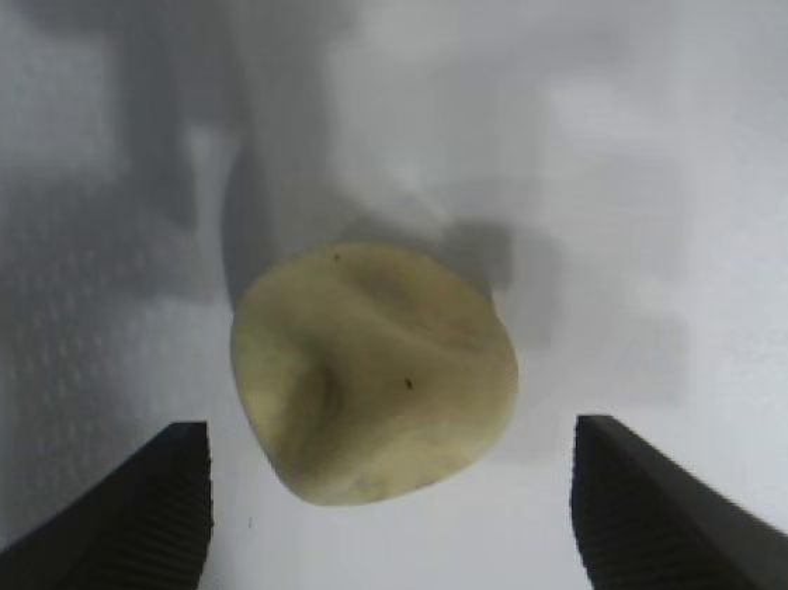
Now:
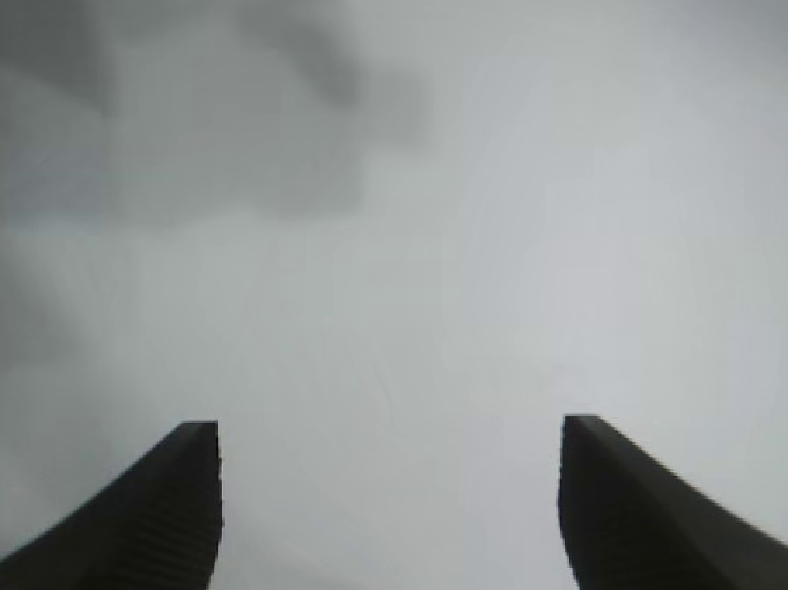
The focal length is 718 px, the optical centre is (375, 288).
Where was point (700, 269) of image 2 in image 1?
out of view
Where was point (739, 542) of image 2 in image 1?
on the gripper
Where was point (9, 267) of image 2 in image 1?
[138, 338]
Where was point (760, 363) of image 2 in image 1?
out of view
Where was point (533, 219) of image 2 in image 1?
out of view
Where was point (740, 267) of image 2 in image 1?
out of view
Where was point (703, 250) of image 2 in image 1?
out of view
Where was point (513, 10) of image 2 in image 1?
out of view
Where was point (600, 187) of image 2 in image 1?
out of view
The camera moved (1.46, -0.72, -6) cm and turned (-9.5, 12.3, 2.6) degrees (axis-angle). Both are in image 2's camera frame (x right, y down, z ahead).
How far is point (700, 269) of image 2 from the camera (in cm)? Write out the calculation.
Match in image 1: out of view, so can't triangulate
Estimated depth: about 24.8 cm
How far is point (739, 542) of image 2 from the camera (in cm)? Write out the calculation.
Match in image 1: it moves with the camera, so can't triangulate
Estimated depth: about 8.0 cm
